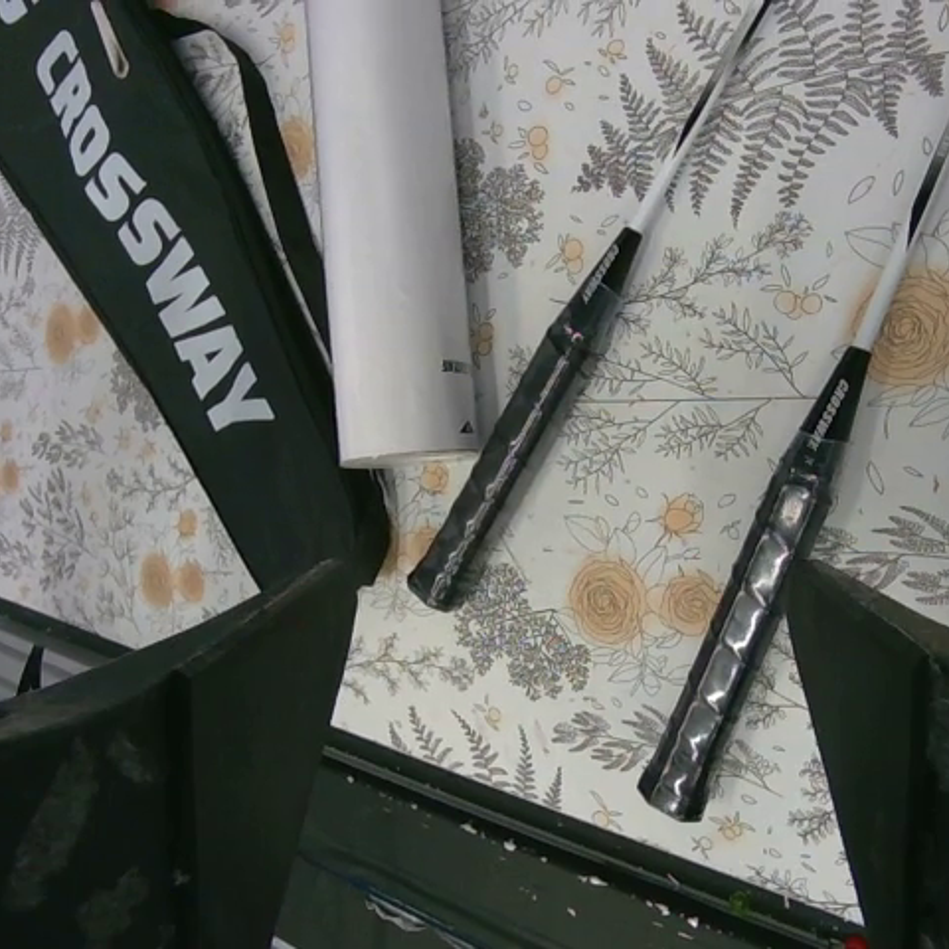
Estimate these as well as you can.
The paper roll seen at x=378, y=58: nearer than 6 inches to the end effector's fingertips? Yes or no?
No
